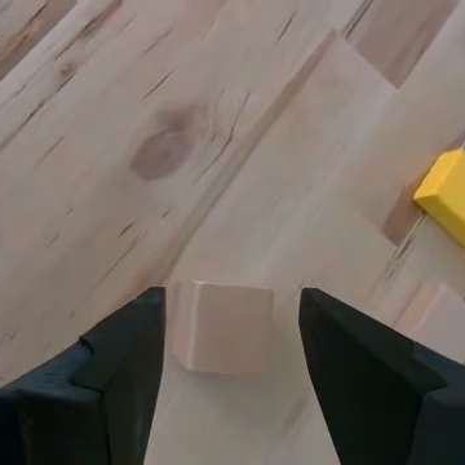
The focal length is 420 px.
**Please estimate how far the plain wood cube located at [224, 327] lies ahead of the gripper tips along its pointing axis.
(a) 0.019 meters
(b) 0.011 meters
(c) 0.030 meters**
c

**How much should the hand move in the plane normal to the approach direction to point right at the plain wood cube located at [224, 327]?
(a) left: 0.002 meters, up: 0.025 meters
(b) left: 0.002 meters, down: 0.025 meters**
b

